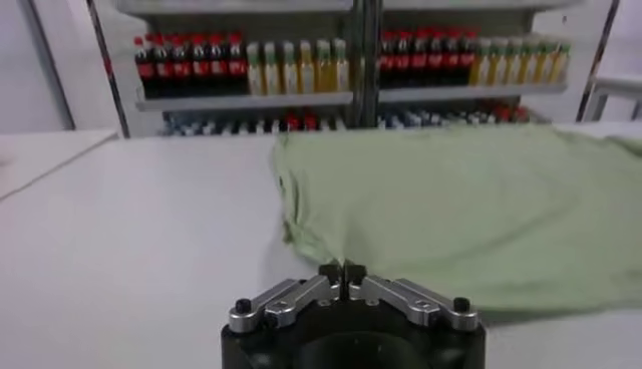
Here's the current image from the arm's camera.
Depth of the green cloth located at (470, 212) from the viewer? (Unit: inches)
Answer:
14.3 in
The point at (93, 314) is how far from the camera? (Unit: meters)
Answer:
0.241 m
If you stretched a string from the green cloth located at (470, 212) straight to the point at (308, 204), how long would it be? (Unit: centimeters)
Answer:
18.0 cm
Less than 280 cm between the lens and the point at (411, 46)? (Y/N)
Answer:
Y
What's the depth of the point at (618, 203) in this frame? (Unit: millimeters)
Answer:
377 mm
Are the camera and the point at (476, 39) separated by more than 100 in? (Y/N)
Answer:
N
